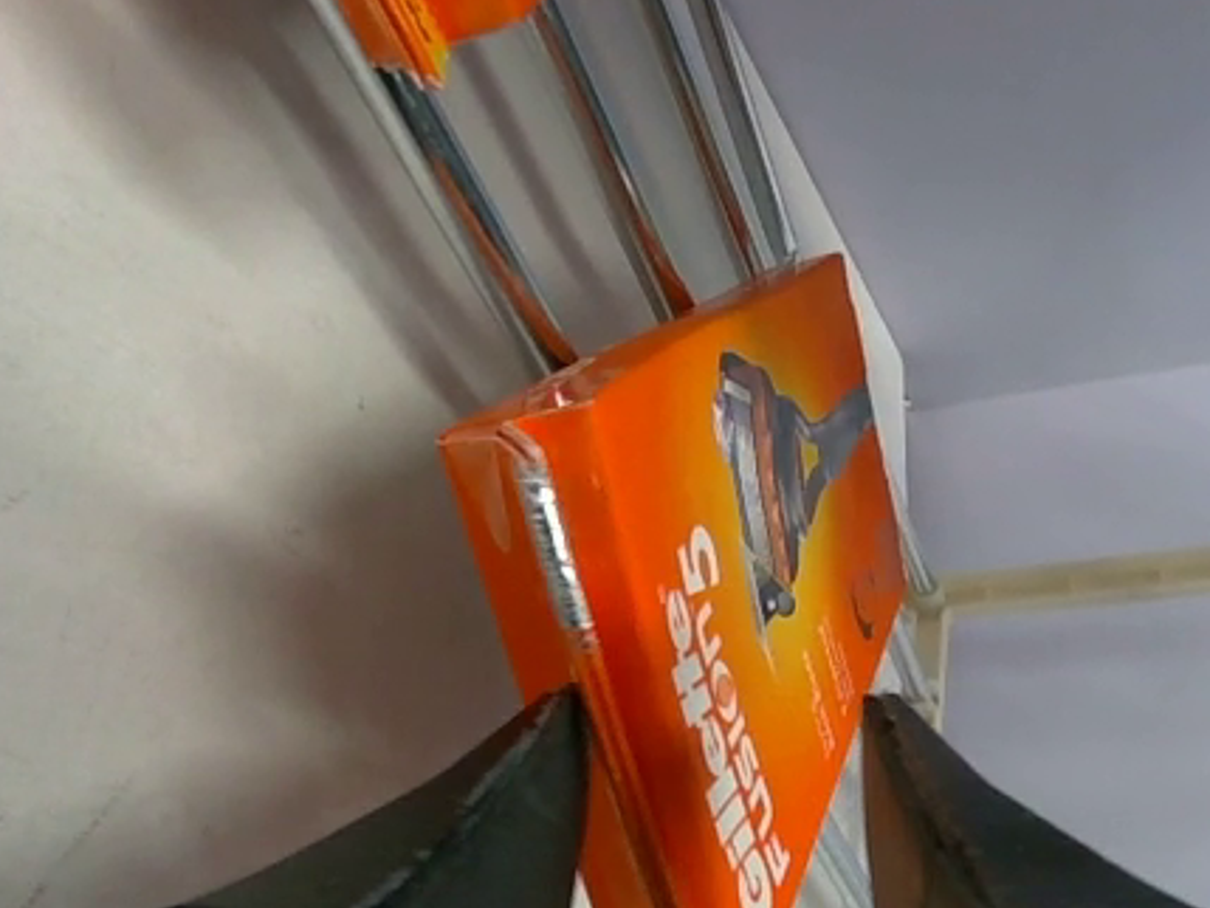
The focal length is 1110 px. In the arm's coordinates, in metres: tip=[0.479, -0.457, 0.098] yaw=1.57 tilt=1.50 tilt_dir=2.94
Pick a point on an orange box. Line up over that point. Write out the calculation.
Orange box: pixel (675, 506)
Where the gripper would land: (629, 720)
Offset right in the picture ≈ 0.003 m
Offset up in the picture ≈ 0.035 m
Picture right, in the arm's axes = (cos(yaw), sin(yaw)) = (cos(1.57), sin(1.57)) = (0.001, 1.000)
Picture up, in the arm's axes = (-sin(yaw), cos(yaw)) = (-1.000, 0.001)
Move = offset right × picture right + offset up × picture up = 0.003 × (0.001, 1.000) + 0.035 × (-1.000, 0.001) = (-0.035, 0.003) m
Goal = tip + move = (0.479, -0.457) + (-0.035, 0.003) = (0.444, -0.454) m
Length of the move = √((-0.035)² + 0.003²) = 0.035 m
Lined up to begin with (within 0.02 m)? 0.035 ≥ 0.02, so no
